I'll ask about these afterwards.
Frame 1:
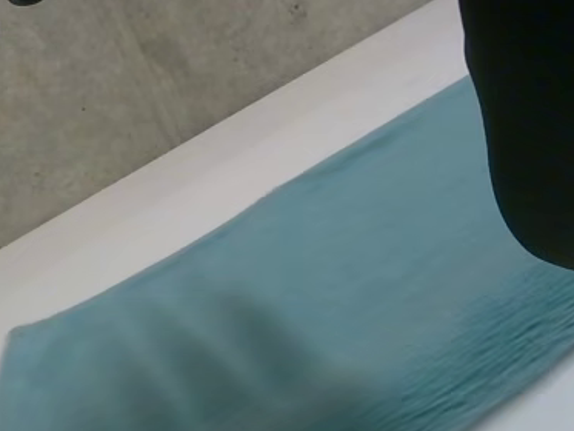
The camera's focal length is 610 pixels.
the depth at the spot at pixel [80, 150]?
25 inches
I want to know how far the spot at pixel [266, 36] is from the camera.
29 inches
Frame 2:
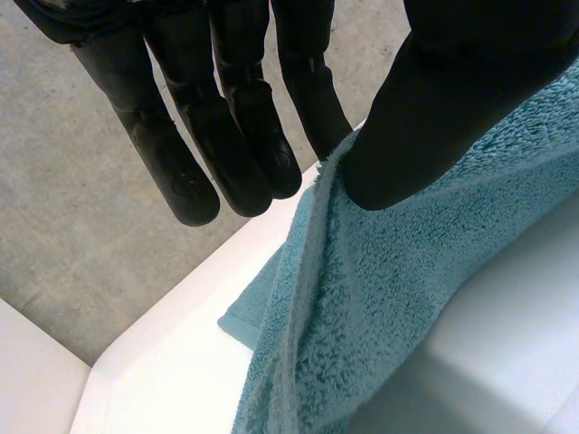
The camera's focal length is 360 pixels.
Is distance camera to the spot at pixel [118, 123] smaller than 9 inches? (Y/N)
N
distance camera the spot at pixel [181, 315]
19 inches
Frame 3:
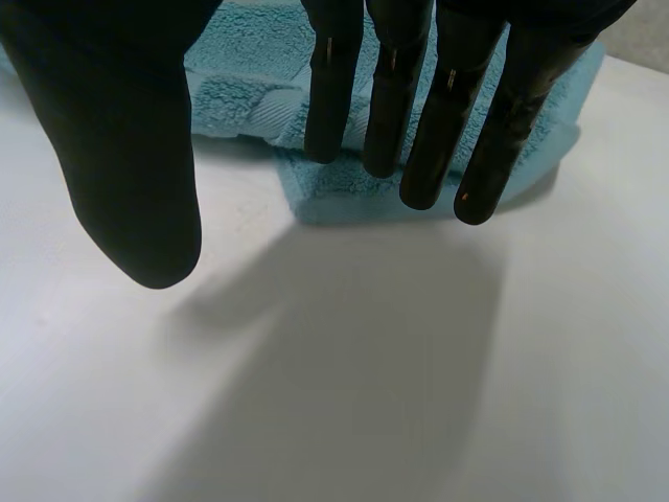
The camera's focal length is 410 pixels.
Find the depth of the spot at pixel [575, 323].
7 inches
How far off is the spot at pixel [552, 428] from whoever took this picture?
5 inches
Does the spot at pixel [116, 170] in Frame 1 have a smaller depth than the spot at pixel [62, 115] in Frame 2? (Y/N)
N
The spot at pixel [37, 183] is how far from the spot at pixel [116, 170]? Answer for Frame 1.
3 inches
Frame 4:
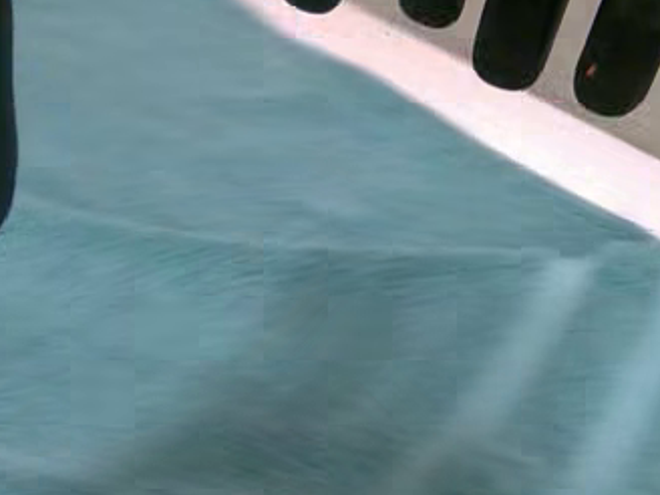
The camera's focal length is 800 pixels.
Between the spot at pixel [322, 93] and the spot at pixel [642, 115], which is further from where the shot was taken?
the spot at pixel [642, 115]
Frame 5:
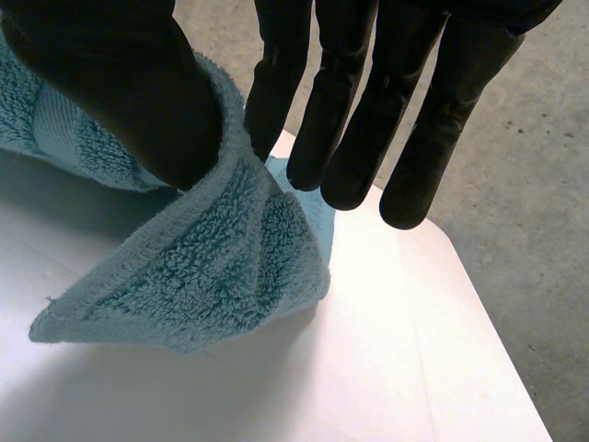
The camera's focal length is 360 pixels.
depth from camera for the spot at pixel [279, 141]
24 inches
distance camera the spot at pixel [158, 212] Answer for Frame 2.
23 inches
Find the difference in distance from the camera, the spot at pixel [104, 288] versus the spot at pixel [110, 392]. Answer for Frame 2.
6 inches
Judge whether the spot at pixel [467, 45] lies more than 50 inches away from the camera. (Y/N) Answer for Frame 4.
N
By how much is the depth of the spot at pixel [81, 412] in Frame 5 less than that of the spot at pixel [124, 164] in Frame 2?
17 inches
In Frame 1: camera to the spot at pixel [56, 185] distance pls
25 inches
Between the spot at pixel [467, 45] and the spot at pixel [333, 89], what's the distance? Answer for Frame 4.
8 inches
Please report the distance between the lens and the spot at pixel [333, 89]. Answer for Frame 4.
21 inches
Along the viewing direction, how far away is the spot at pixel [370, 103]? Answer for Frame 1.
21 inches
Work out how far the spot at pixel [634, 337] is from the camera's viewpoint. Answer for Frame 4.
16 inches
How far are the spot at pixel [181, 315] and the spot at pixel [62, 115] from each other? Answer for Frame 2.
14 inches
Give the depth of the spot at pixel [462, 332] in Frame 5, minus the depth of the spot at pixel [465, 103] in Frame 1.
-4 inches
